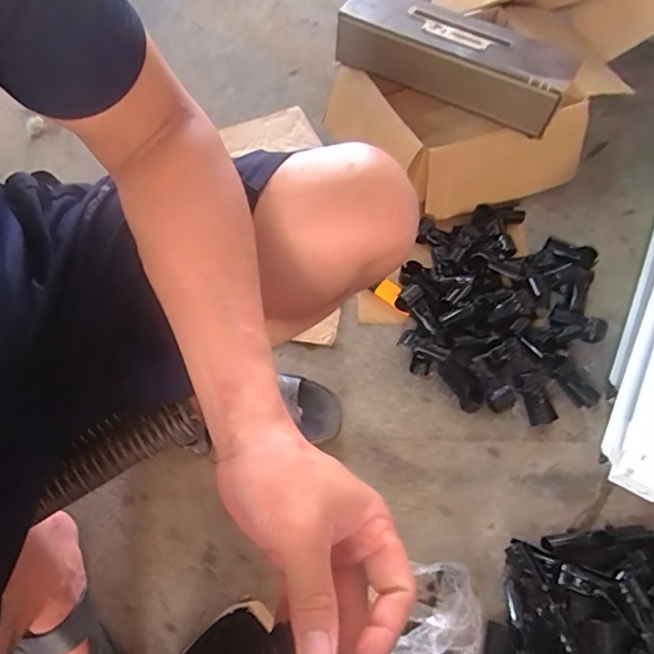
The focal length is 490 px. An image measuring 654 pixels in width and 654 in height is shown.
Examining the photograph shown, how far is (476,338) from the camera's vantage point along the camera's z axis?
0.766 meters

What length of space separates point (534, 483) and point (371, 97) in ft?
2.301

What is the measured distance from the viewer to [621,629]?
578mm

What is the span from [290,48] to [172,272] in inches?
39.66

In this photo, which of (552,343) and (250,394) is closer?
(250,394)

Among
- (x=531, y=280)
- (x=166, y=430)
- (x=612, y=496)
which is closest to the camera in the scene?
(x=166, y=430)

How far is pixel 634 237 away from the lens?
916 millimetres

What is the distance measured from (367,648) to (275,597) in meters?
0.410

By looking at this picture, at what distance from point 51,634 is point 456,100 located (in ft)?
3.083

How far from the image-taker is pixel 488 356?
0.754 meters

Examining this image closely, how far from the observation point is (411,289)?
30.70 inches

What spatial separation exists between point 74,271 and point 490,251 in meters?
0.642

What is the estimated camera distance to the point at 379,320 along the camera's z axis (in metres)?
0.801

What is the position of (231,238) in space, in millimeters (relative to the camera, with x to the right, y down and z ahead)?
(-67, -61, 341)

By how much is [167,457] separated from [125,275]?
0.336 meters

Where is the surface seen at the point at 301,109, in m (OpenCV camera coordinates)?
(-0.054, -0.442, 1.014)

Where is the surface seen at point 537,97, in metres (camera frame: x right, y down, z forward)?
(0.320, -0.349, 0.779)

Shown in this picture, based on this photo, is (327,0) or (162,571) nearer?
(162,571)

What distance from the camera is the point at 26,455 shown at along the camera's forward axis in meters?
0.411

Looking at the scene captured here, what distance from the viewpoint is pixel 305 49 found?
1.146 metres

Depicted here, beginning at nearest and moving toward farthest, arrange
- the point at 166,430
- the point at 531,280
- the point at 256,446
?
the point at 256,446
the point at 166,430
the point at 531,280

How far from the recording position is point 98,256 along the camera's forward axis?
0.444m
